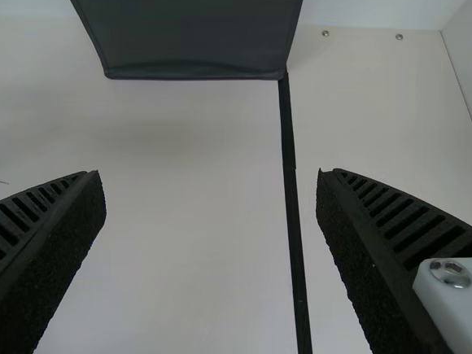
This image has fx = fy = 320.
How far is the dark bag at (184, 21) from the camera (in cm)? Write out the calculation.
True span ≈ 28.9 cm
Opposite edges: (82, 21), (296, 21)
Span in the image = 296 - 82 = 214 px
Depth = focal length · true span / span in the image = 320 · 28.9 / 214 = 43.2 cm
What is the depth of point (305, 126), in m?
0.50
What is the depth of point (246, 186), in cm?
45.6
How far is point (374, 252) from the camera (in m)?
0.07
